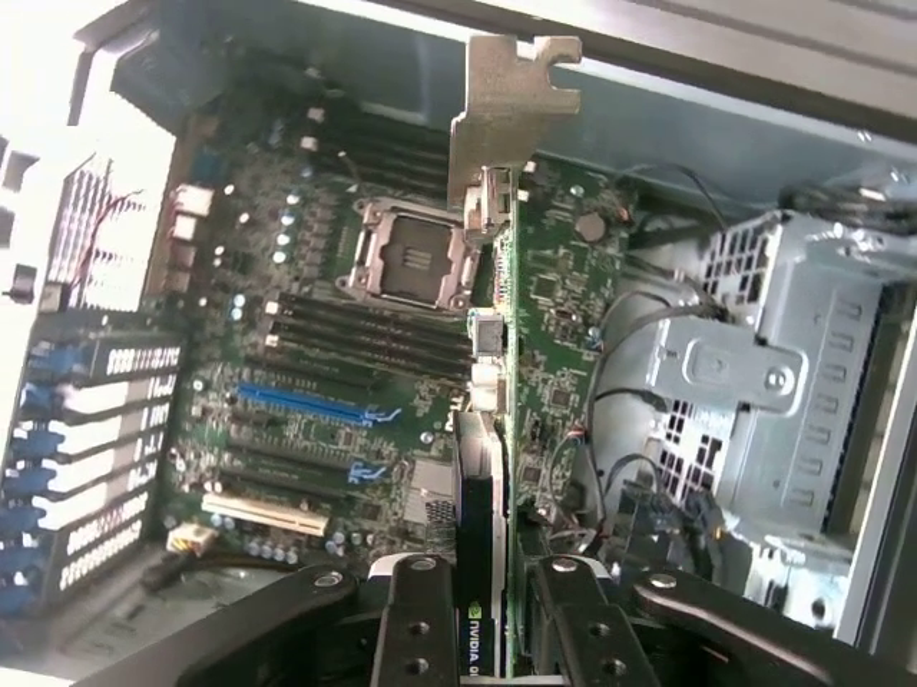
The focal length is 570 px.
Q1. If the robot finishes with the CPU socket and moves on to the metal bracket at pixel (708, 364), is its sideways motion in the image to the right or left? Return JSON.
A1. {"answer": "right"}

Q2. If the photo were rotated 180 degrees, which side of the metal bracket would the CPU socket be on, right or left? Return JSON.
A2. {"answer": "right"}

